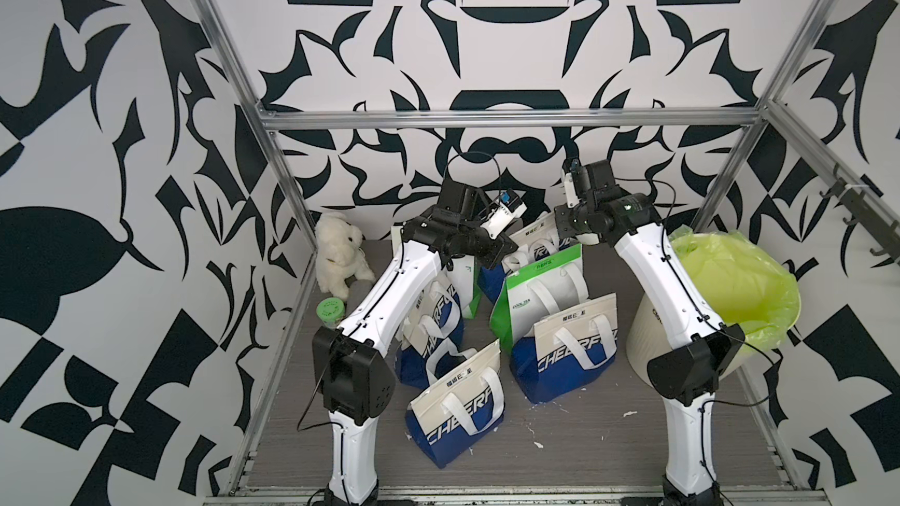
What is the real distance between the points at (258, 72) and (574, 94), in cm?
72.6
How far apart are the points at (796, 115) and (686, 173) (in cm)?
27.6
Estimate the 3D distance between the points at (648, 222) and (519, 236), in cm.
28.9
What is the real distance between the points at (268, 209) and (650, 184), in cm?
106.3
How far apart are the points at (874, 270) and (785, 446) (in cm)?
43.9
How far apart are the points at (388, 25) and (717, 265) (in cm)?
88.2
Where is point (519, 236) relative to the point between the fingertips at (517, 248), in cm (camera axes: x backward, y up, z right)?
1.8, 2.2, 0.4
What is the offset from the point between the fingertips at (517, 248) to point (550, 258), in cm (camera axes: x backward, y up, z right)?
-0.7, -2.2, 7.2
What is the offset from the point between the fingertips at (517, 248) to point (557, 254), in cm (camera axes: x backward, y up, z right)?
-1.5, -1.2, 8.8
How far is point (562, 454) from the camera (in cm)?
84.0
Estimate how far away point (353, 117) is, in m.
0.966
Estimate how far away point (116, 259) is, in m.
0.598
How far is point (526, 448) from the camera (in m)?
0.847
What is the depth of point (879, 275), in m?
0.684
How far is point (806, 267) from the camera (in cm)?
82.7
